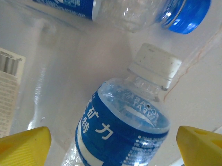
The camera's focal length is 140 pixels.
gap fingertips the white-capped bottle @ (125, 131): 0.018 m.
